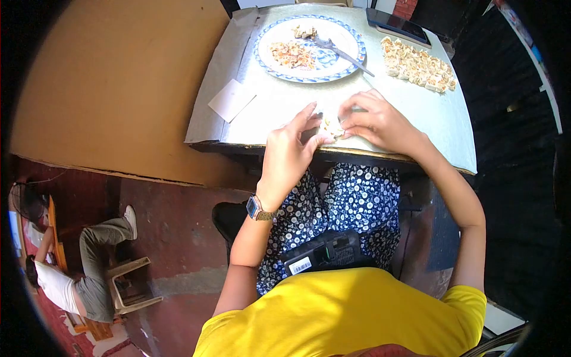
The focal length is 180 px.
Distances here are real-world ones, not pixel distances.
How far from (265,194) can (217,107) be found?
0.646 feet

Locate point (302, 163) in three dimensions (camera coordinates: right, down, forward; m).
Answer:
(0.022, -0.021, 0.243)

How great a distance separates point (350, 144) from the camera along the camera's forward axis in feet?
0.903

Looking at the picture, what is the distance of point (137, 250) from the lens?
86.1 centimetres

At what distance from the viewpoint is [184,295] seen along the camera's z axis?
31.71 inches

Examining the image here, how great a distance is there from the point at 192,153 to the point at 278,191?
0.246m

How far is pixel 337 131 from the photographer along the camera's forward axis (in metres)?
0.269

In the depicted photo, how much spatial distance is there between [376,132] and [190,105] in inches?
13.43

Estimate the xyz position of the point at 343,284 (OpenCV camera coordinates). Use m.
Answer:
(0.087, 0.156, 0.232)

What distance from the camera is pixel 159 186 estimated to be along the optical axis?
0.895 meters

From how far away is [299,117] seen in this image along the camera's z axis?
0.758 ft

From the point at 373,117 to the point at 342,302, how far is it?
251 millimetres

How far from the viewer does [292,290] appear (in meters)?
0.238

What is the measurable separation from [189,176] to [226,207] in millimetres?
115

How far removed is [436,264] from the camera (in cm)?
62.6

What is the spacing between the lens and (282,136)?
22.1cm

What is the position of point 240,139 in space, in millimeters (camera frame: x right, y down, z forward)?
(-77, -68, 300)

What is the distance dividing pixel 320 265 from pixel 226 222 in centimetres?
24.6
